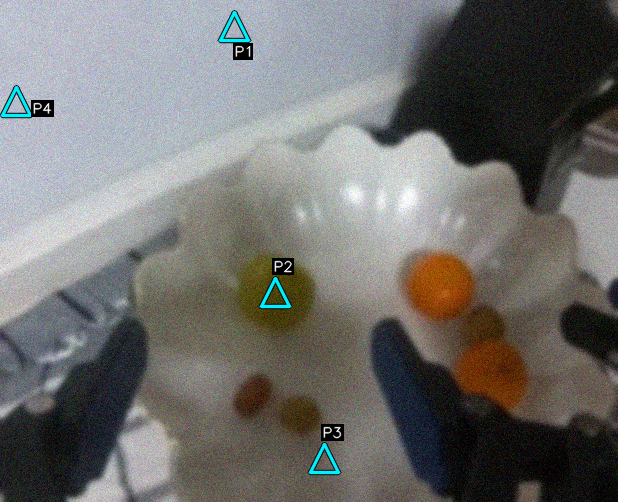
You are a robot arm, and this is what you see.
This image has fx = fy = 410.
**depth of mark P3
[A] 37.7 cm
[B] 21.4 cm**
[B]

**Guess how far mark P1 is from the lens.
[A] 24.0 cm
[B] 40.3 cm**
[A]

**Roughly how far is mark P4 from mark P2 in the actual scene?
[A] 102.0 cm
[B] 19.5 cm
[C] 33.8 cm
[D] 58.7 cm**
[B]

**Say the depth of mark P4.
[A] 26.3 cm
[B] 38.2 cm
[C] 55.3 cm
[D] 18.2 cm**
[D]

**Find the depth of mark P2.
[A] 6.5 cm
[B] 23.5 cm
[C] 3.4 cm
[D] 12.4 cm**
[B]

